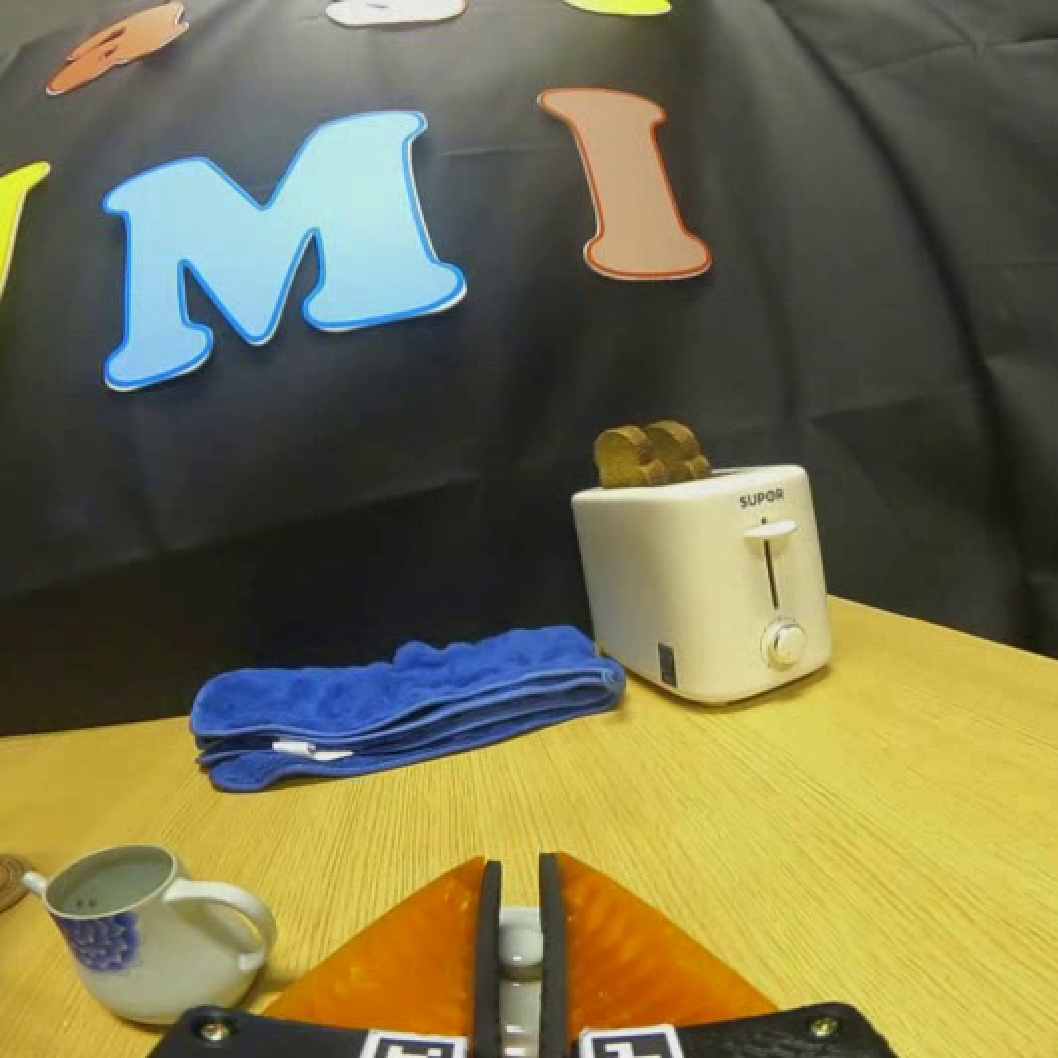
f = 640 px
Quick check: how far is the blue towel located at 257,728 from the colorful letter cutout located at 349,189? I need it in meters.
Looks like 0.609 m.
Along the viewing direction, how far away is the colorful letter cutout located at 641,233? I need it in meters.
Maybe 0.595 m.
